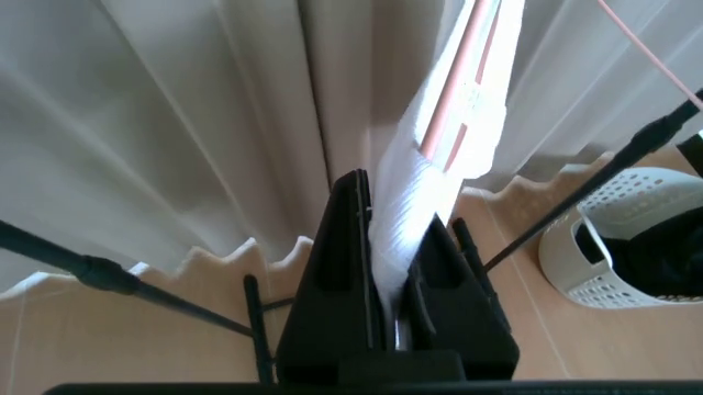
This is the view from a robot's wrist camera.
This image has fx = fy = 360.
Pixel (498, 229) is how far from the camera (m)? Answer in JSON.
Answer:
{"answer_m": 1.264}
Pixel (692, 185) is how far from the camera (m)? Answer in JSON.
Answer:
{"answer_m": 0.959}
Pixel (514, 261) is how far from the camera (m)? Answer in JSON.
Answer:
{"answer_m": 1.239}
Pixel (260, 374) is how far from the camera (m)? Answer in JSON.
Answer:
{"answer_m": 1.072}
